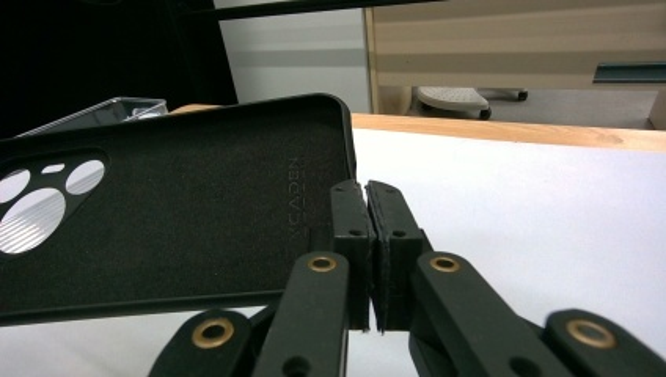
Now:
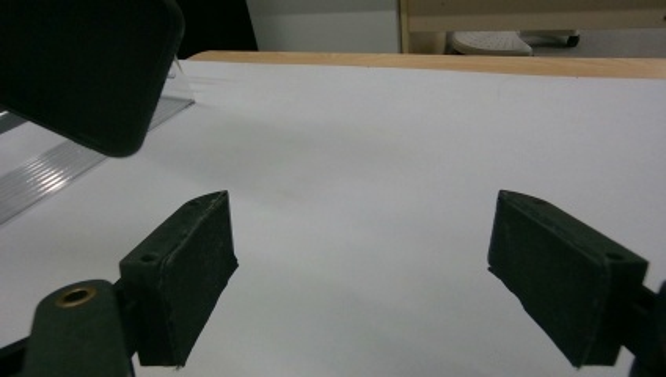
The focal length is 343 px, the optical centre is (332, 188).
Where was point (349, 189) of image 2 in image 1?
hidden
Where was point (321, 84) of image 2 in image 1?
hidden
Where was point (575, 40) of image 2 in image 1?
[524, 95]
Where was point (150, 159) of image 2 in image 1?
hidden
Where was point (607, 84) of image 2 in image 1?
[538, 148]
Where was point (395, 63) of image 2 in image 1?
[366, 123]
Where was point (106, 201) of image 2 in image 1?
hidden
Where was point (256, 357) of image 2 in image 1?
out of view
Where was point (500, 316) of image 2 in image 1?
hidden
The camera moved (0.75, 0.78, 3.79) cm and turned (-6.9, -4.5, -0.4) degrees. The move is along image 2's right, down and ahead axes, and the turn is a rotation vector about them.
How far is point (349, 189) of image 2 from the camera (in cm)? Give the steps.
In image 1: hidden, so can't triangulate
Depth by eye ~ 23.4 cm
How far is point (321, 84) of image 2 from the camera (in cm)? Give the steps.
In image 1: hidden, so can't triangulate
Depth by eye ~ 37.9 cm
